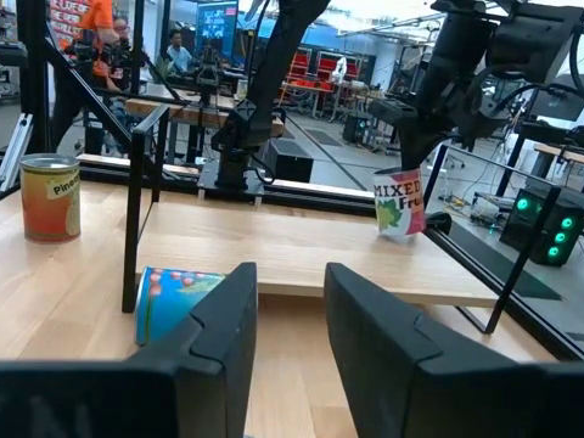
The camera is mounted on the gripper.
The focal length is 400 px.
Prompt: Along the approach axis, how far is the can at pixel 51,169 ahead of the jaws? [centimeters] No need to be exact.
Response: 35

Prompt: To get my fingers lined up with the can at pixel 51,169, which way and how far do I move sideways? [centimeters] No need to be exact. Positive means left.
Response: +25

